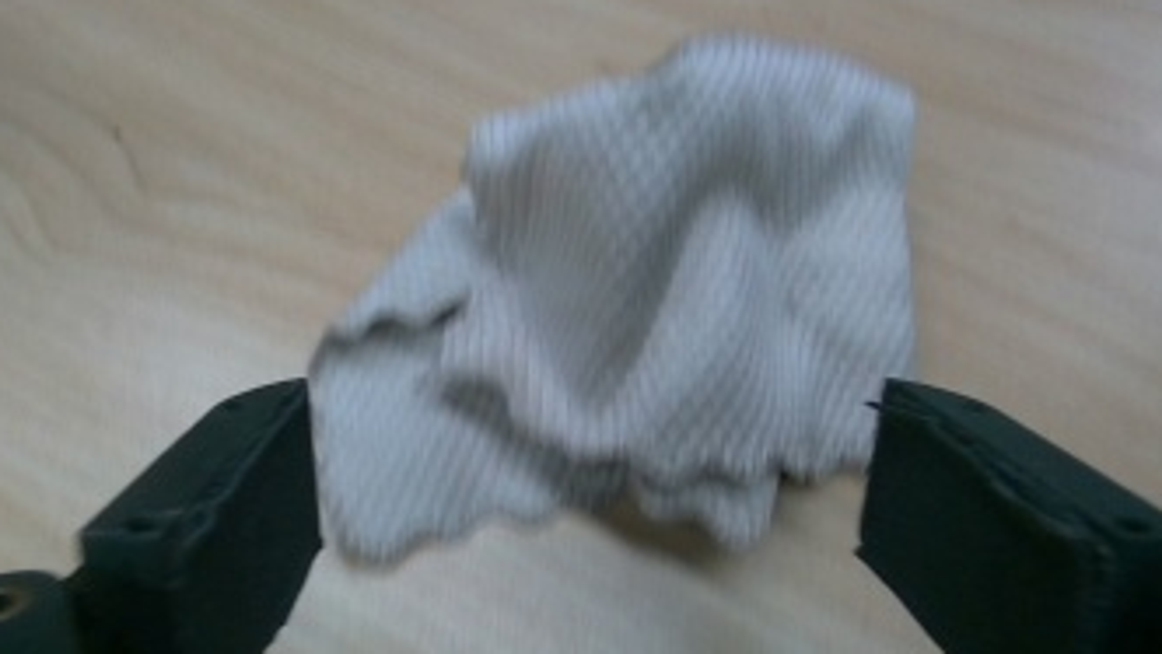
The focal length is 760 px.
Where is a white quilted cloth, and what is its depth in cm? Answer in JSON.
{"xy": [628, 330], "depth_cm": 13.0}
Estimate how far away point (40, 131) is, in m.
0.199
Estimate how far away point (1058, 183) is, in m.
0.196
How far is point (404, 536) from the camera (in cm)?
13.8
